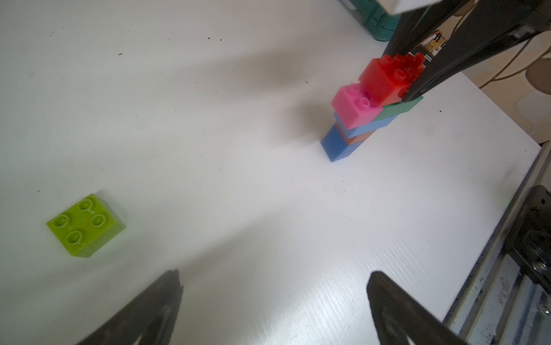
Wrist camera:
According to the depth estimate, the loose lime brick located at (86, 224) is fourteen centimetres from the camera.
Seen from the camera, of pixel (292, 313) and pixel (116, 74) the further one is pixel (116, 74).
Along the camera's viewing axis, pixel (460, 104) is forty centimetres out.
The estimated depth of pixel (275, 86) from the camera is twenty-eight centimetres.
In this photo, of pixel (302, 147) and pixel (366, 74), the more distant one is pixel (302, 147).
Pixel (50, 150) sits seventeen centimetres from the camera.
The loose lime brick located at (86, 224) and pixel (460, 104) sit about sixty-one centimetres from each other.
